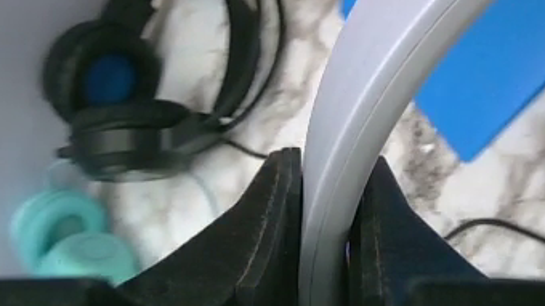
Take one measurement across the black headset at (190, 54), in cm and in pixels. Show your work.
True size ~ 21.4 cm
Opposite edges: (41, 86), (285, 34)
Size in pixels = sqrt((285 - 41)**2 + (86 - 34)**2) = 249 px
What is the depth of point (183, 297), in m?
0.069
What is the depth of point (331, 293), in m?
0.105
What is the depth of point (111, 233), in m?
0.605
